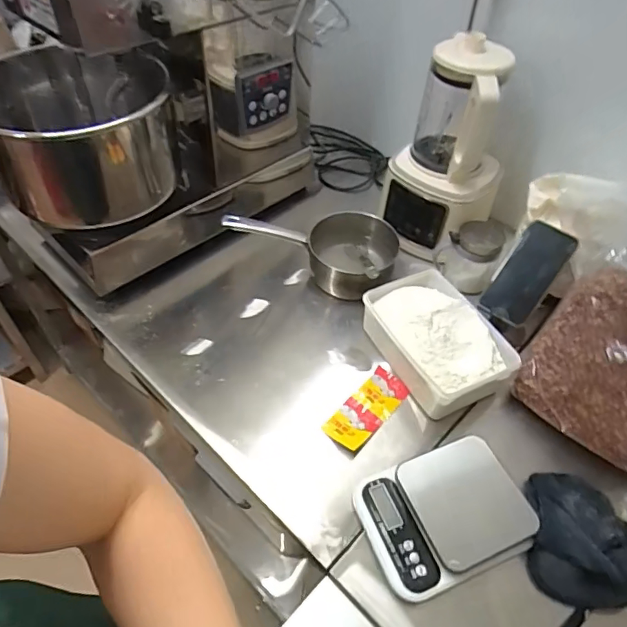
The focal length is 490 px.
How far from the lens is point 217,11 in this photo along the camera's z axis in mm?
899

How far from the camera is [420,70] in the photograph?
1.074 meters

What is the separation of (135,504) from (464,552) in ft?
1.371

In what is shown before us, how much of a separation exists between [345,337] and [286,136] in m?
0.613

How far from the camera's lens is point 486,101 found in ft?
2.361

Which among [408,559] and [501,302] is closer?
[408,559]

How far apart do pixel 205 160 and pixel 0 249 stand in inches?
32.59

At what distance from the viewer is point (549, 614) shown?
54.9 cm

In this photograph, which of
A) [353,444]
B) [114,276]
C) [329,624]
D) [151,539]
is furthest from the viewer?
[114,276]

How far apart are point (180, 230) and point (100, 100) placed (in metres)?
0.311

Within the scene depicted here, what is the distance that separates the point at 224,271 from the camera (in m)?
0.998

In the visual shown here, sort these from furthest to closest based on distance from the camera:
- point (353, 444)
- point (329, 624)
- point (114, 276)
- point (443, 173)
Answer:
point (114, 276)
point (443, 173)
point (353, 444)
point (329, 624)

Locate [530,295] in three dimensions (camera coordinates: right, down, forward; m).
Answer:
(0.335, -0.028, 0.751)

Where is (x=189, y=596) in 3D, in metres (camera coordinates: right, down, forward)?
(-0.075, 0.173, 0.297)

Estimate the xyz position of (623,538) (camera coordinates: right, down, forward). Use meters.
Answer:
(0.378, 0.275, 0.594)

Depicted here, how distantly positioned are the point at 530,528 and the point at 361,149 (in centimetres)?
85.3

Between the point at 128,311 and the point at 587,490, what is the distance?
73.4 cm

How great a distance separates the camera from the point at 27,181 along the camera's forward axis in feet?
2.251

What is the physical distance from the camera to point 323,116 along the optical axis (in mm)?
1152

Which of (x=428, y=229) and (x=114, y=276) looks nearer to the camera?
(x=428, y=229)

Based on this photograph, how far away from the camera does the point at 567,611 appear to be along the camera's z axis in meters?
0.555

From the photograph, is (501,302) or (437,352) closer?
(437,352)

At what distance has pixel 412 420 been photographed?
709 millimetres
